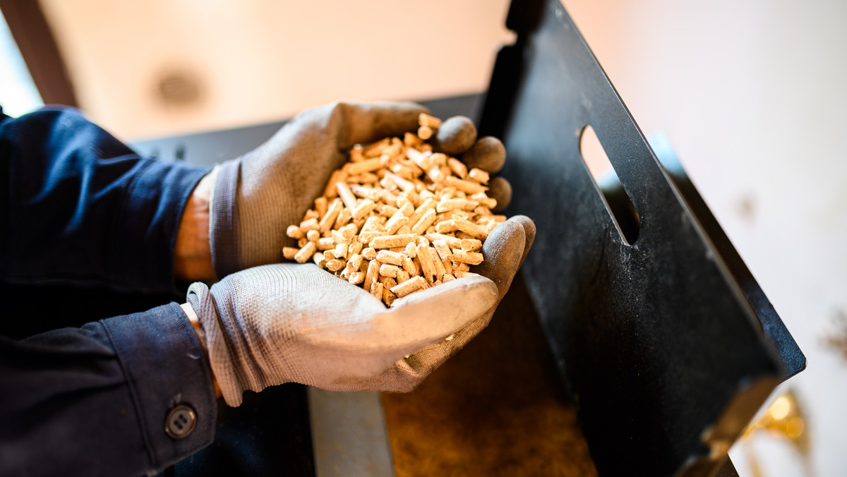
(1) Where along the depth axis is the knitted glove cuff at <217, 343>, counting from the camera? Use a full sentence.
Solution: Relative to the camera, the knitted glove cuff at <217, 343> sits at a depth of 13.1 inches.
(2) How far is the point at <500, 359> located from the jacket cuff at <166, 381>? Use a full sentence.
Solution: The point at <500, 359> and the jacket cuff at <166, 381> sit about 9.8 inches from each other.
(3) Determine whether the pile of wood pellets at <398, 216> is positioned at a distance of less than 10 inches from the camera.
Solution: Nope
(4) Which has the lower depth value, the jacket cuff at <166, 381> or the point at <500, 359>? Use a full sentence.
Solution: Between the jacket cuff at <166, 381> and the point at <500, 359>, the one closer to the camera is the jacket cuff at <166, 381>.
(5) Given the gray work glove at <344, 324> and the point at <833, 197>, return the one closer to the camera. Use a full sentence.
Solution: Comparing the gray work glove at <344, 324> and the point at <833, 197>, the smaller distance from the camera belongs to the gray work glove at <344, 324>.
